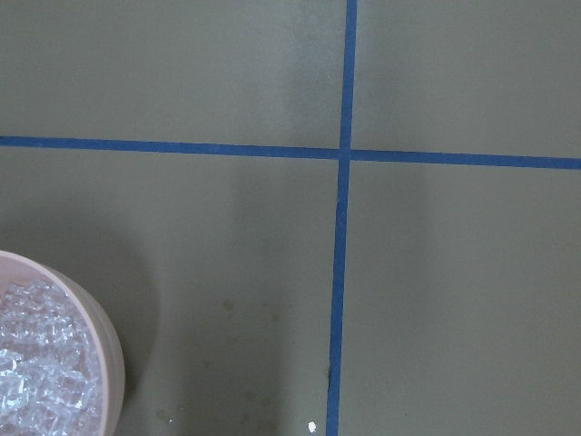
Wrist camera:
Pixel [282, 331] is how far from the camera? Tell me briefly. The depth is 0.364 m.
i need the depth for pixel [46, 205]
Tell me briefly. 0.392 m, roughly.
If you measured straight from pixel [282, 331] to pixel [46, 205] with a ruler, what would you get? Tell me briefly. Straight line: 0.249 m.
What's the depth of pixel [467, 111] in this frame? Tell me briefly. Somewhere near 0.386 m.
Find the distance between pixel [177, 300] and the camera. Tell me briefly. Somewhere near 0.372 m.
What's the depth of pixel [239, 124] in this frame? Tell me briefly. Estimated at 0.395 m.
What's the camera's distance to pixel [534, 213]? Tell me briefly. I'd say 0.368 m.
